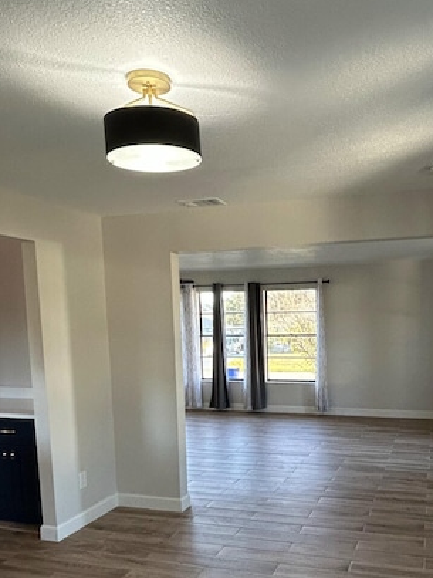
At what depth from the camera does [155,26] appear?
159 centimetres

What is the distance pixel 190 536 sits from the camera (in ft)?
11.3

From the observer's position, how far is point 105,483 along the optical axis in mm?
4060

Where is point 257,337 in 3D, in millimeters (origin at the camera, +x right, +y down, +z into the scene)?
(743, 874, 8234)

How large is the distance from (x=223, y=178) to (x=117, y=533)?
266 cm

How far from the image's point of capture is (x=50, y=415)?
3589 mm

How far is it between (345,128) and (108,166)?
4.33 feet

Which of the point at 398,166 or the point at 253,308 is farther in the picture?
the point at 253,308

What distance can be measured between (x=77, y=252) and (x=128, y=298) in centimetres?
52

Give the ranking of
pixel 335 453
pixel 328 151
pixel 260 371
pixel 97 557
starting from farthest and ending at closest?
pixel 260 371 → pixel 335 453 → pixel 97 557 → pixel 328 151

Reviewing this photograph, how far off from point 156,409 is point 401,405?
4.74 m

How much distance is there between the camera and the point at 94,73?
1877mm

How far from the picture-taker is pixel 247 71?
181 centimetres

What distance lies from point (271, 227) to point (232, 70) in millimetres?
1882

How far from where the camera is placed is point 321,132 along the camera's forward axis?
2.33m

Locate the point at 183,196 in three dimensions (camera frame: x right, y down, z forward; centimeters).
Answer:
(-19, -59, 353)

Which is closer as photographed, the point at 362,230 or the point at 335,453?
the point at 362,230

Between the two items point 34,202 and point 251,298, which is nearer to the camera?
point 34,202

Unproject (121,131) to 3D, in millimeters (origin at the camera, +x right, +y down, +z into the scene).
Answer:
(-293, -499, 1798)

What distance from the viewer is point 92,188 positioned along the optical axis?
11.1ft

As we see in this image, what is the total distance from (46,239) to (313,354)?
5310 mm

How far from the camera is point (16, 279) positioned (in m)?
4.73

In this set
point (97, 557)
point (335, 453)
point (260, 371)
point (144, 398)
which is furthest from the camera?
point (260, 371)
